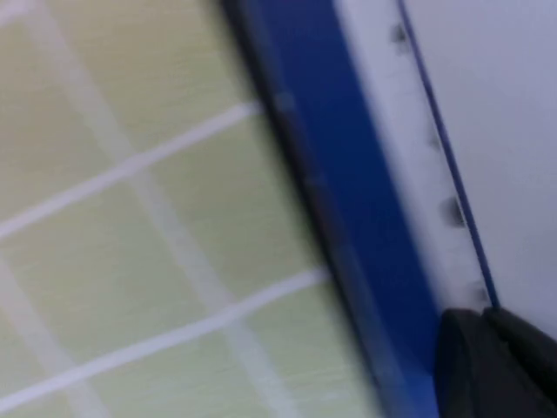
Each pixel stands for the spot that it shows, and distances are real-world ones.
Measure the spot at pixel <119, 199> to the spot at pixel <20, 147>, straight line. Answer: Looks like 2.7 cm.
Under 30 cm from the camera, the spot at pixel <130, 305>? (yes/no) Answer: yes
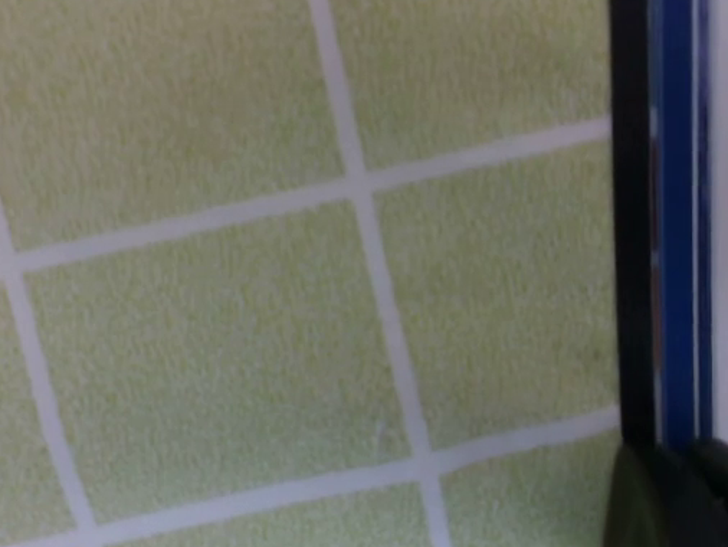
Measure the spot at pixel <636, 282> to the spot at pixel <42, 62>, straight line. Answer: Looks like 9.0 cm.
Under 5.8 cm from the camera, the spot at pixel <101, 193>? (yes/no) Answer: no
